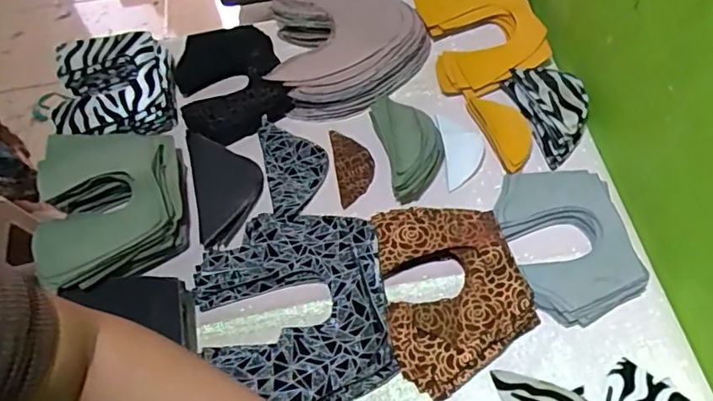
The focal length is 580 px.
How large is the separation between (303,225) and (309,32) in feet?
0.95

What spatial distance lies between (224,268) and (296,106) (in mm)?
226

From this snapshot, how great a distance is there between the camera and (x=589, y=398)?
0.51m

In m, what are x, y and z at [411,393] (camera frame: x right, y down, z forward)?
(0.051, 0.177, 0.530)

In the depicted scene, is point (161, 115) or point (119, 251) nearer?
point (119, 251)

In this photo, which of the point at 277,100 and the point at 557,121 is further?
the point at 277,100

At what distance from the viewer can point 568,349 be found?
539mm

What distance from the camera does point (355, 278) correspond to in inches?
21.71

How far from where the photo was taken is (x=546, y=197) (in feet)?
1.97

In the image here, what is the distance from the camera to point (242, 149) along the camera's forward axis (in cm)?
71.5

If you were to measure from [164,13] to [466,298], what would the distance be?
195.2 cm

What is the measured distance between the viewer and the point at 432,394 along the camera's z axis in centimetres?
52.0

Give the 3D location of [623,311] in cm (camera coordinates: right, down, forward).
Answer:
(25.5, 10.5, 55.0)

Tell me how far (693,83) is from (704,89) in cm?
1.4

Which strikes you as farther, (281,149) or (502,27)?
(502,27)

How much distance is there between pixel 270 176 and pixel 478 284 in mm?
265

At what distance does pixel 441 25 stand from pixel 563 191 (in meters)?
0.28

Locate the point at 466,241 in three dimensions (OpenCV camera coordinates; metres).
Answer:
(0.109, 0.040, 0.570)

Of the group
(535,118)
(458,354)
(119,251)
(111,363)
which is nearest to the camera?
(111,363)

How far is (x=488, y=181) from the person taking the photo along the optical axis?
0.65 meters

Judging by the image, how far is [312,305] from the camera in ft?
1.91

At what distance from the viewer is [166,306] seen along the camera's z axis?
23.26 inches

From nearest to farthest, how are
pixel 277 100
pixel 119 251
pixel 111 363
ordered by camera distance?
pixel 111 363 → pixel 119 251 → pixel 277 100
